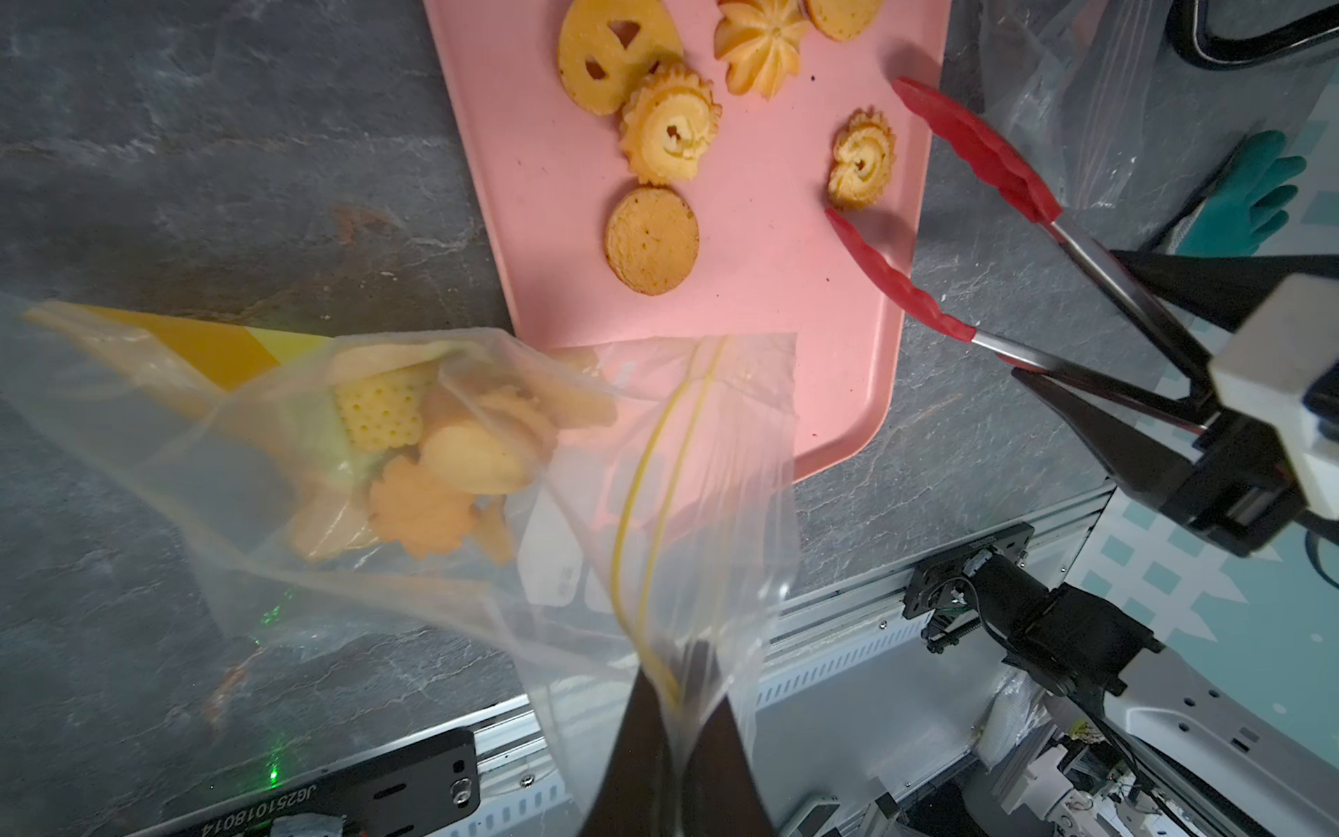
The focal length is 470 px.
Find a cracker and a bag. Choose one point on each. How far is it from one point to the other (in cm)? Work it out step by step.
Cracker: pixel (653, 222), depth ≈ 19.5 cm
Bag: pixel (462, 501), depth ≈ 17.8 cm
Offset in the image plane ≈ 12.8 cm
Depth offset = 19.5 - 17.8 = 1.7 cm
Straight-line distance = √(offset in the image plane² + depth offset²) = √(12.8² + 1.7²) = 12.9 cm
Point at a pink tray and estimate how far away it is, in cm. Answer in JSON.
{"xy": [774, 277], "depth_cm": 24.2}
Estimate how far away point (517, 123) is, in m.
0.165
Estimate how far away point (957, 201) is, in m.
0.284
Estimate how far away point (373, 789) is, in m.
0.262
